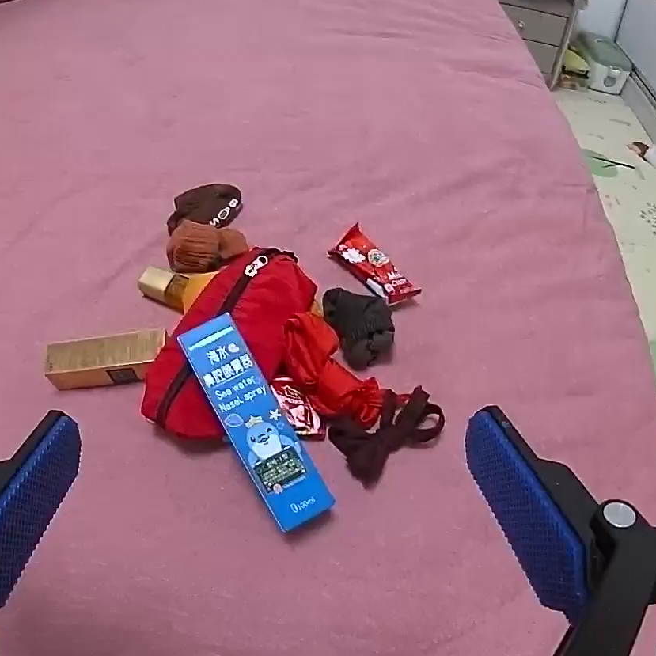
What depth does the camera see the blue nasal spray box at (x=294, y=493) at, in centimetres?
33.8 centimetres

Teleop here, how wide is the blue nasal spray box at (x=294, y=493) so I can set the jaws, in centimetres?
4.5 centimetres

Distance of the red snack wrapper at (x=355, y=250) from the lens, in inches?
20.2 inches

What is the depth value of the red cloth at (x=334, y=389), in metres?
0.393 metres

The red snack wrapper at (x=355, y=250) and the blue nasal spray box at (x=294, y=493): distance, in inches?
10.6 inches

